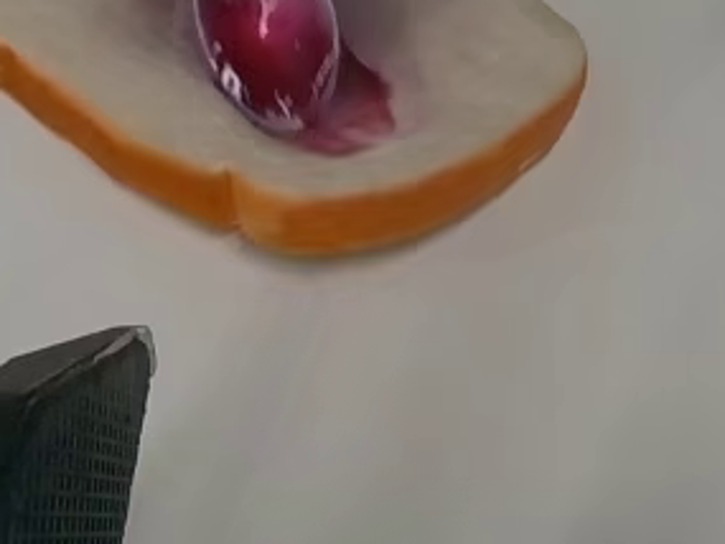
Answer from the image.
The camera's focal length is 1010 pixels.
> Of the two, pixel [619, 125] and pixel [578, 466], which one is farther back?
Pixel [619, 125] sits farther back.
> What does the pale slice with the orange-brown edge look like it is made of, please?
It looks like bread.
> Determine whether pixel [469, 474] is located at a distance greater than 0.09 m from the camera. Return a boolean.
True
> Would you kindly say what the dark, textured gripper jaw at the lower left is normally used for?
It is normally used for grasping and holding objects.
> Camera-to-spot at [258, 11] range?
The depth is 0.215 m.
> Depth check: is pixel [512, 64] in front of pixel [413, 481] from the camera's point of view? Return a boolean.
False
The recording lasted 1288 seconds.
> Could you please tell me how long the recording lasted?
The recording lasted 1288 seconds.
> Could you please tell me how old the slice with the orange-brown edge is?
I'm sorry, but its age can't be told from the photo.
